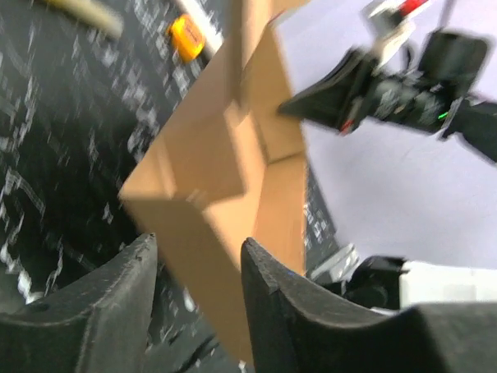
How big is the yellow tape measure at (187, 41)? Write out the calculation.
Real size ≈ 5.9 cm
Opposite edges: (175, 21), (197, 55)
Apparent size = √((197 − 175)² + (55 − 21)²) = 40 px
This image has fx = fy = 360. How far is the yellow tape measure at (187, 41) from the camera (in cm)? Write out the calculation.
Depth = focal length × real size ÷ apparent size = 360 × 5.9 ÷ 40 = 53.1 cm
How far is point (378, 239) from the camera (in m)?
0.79
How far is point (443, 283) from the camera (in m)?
0.46
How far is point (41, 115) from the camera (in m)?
0.32
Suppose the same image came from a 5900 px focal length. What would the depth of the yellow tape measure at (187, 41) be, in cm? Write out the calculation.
Depth = focal length × real size ÷ apparent size = 5900 × 5.9 ÷ 40 = 870.2 cm
